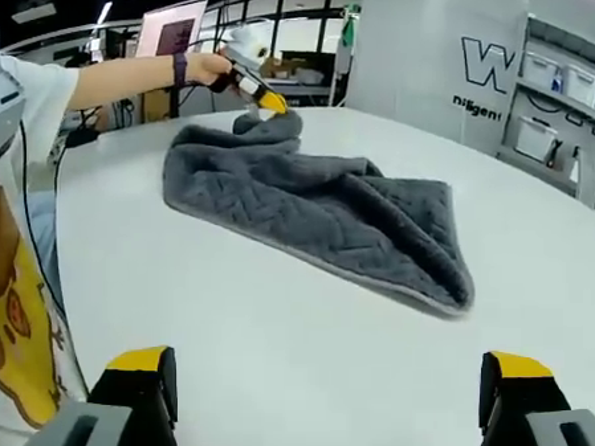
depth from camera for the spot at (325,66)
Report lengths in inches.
108.5
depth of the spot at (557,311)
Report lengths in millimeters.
198
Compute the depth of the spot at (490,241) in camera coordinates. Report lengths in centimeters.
31.7
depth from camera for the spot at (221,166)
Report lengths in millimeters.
334
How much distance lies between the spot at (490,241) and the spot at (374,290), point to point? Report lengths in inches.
8.6
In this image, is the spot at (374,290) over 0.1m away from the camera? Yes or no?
Yes.
